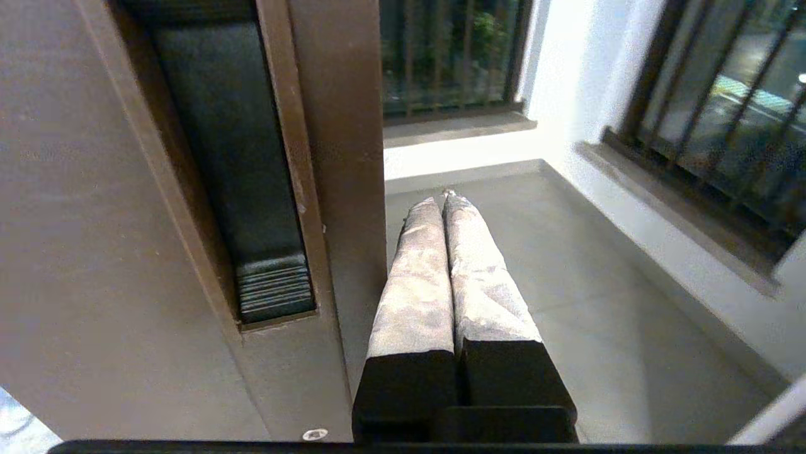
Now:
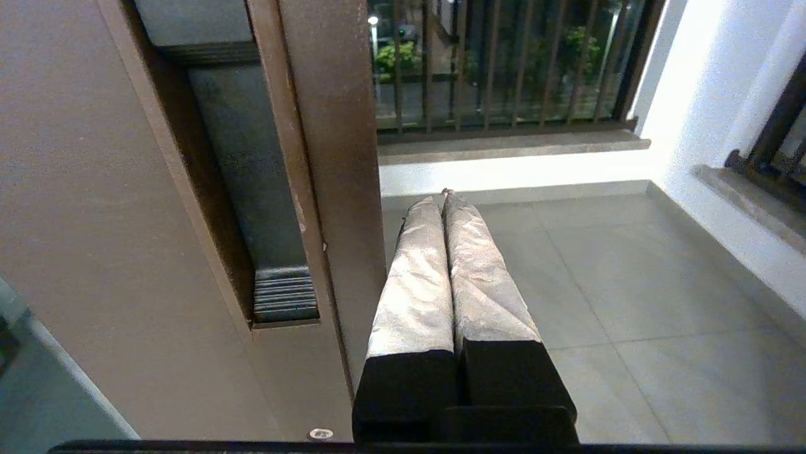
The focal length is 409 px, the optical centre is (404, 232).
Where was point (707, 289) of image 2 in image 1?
[593, 256]
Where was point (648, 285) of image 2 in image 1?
[543, 259]
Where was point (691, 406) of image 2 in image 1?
[582, 367]
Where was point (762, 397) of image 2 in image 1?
[639, 349]
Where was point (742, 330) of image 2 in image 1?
[623, 291]
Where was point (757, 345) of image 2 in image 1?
[634, 302]
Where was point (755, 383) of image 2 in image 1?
[634, 337]
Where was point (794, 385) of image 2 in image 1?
[663, 334]
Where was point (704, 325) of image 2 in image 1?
[592, 290]
